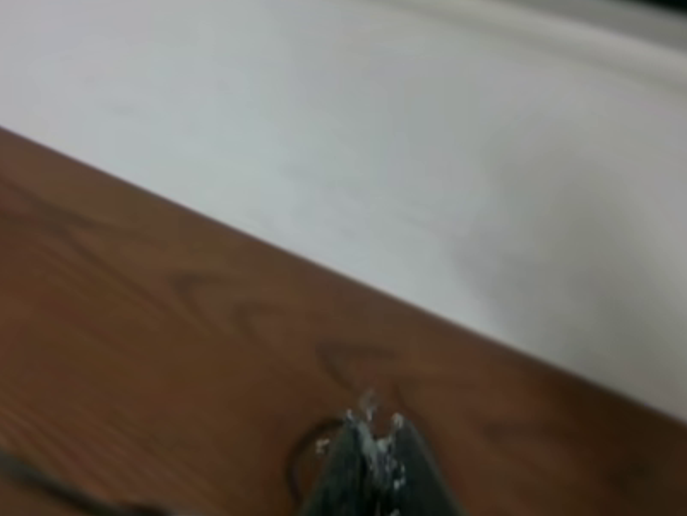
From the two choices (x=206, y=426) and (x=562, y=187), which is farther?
(x=206, y=426)

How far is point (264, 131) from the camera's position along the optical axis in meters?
0.579

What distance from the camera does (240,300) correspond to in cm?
67.5

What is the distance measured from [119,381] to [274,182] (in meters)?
0.276

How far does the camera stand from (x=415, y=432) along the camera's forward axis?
0.574m

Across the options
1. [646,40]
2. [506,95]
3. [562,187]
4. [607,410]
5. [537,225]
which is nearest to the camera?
[646,40]

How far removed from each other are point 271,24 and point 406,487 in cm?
47.2

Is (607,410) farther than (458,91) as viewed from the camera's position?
Yes

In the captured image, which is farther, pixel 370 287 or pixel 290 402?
pixel 370 287

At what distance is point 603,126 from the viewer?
39.9 centimetres

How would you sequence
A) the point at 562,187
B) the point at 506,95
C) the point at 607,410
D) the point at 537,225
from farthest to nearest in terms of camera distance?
the point at 607,410 → the point at 537,225 → the point at 562,187 → the point at 506,95

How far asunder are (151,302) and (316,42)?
37.1 cm

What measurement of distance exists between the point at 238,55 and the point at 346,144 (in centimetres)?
12.8

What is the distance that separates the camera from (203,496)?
53.3cm

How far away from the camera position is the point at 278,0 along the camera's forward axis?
45.9 centimetres

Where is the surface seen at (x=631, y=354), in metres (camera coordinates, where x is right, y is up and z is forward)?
(0.294, -0.098, 0.552)

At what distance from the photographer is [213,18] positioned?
506mm

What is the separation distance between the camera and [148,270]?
2.299 ft

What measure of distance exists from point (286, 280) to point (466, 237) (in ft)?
0.806

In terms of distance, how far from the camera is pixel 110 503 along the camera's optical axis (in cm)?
52.8

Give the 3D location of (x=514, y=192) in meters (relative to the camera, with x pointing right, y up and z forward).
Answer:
(0.150, 0.057, 0.480)

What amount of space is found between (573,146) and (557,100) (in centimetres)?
4.1

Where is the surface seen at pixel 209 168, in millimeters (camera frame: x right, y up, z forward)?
(-158, 106, 673)
